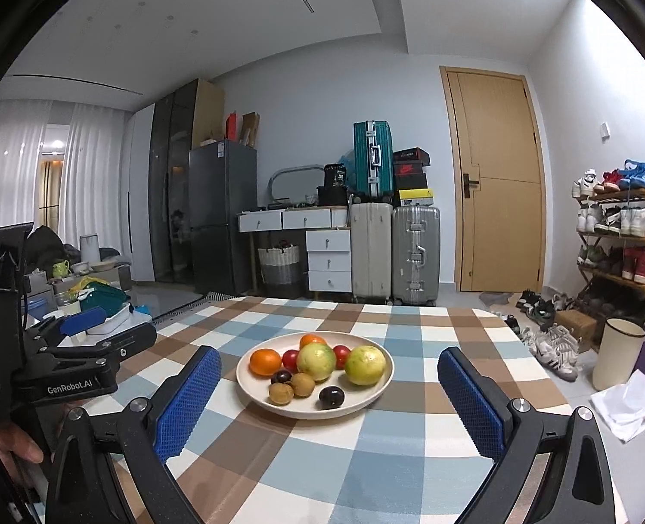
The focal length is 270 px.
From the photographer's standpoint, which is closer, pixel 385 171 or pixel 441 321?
pixel 441 321

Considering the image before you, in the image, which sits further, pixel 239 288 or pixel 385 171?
pixel 239 288

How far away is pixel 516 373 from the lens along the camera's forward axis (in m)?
0.27

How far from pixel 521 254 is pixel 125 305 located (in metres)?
2.83

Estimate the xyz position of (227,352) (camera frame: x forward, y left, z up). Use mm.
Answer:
(397, 158, -147)

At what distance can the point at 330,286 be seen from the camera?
2065 millimetres

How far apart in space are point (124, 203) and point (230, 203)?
1.99 meters

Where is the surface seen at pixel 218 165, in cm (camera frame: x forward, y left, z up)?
(215.3, 93.6, 88.3)

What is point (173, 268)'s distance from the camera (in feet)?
8.93

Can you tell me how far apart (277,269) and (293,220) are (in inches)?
16.67

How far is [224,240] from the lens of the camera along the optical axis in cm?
225.3

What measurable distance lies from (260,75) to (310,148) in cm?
120.4

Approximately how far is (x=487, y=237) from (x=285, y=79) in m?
2.60

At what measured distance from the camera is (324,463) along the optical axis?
18.1 centimetres

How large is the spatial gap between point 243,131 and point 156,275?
1.98 meters

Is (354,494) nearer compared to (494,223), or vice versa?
(354,494)

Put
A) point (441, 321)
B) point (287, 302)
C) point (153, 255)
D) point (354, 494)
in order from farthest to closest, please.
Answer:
point (153, 255) → point (287, 302) → point (441, 321) → point (354, 494)

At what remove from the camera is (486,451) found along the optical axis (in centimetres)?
5.4

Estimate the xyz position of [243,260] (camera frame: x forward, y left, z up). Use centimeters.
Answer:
(238.7, 73.8, 1.6)

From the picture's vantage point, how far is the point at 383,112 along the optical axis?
7.019 feet

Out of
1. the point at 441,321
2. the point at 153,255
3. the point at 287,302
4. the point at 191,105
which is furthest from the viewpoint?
the point at 153,255

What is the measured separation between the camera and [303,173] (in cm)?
242.3

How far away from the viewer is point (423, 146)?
2091mm
